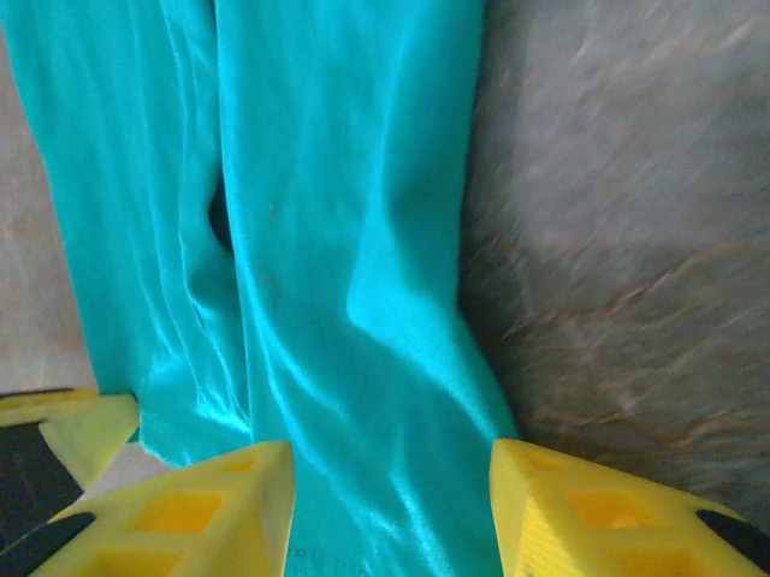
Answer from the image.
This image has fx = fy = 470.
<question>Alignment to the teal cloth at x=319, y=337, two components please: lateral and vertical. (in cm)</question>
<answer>left by 1.8; up by 1.1</answer>
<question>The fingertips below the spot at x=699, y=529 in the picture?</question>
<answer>no</answer>
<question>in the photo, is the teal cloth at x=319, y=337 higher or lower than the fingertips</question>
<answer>higher</answer>
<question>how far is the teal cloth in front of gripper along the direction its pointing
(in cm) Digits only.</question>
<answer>2.9</answer>
